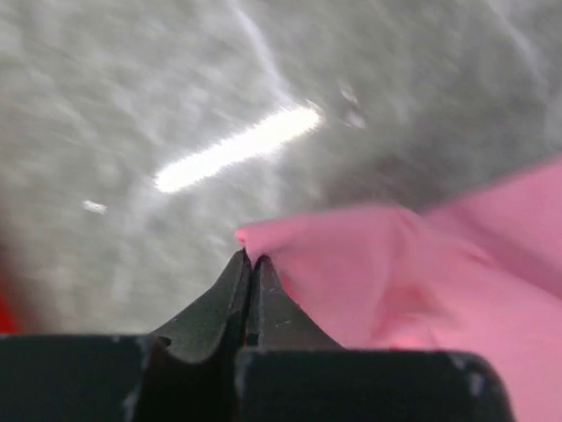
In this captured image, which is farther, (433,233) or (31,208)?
(31,208)

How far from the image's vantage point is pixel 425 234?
0.830 feet

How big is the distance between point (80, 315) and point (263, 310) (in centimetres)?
26.9

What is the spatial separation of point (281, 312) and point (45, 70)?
0.878 feet

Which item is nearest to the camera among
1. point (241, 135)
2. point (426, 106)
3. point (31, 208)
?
point (426, 106)

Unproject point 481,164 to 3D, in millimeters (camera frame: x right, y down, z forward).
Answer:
(110, -25, 238)

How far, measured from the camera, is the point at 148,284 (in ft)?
0.972

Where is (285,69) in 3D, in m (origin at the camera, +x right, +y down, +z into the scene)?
(0.003, -0.081, 0.249)

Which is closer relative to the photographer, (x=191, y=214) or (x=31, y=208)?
(x=191, y=214)

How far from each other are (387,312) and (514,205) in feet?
0.307

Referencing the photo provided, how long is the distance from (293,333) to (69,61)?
26.6 cm

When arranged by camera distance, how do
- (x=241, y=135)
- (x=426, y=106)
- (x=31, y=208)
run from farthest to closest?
1. (x=31, y=208)
2. (x=241, y=135)
3. (x=426, y=106)

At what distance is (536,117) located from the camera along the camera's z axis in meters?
0.228

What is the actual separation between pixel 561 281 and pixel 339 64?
0.575ft

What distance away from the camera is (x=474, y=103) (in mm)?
233

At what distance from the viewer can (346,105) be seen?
246 mm

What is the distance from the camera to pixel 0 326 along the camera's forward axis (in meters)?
0.298

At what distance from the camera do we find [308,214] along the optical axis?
26.3cm

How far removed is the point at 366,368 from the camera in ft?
0.107

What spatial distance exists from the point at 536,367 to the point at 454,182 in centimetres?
12.4

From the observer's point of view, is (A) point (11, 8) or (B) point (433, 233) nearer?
(B) point (433, 233)

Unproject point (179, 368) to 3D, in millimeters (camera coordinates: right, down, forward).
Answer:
(-10, 15, 41)

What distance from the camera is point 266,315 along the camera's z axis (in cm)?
9.0
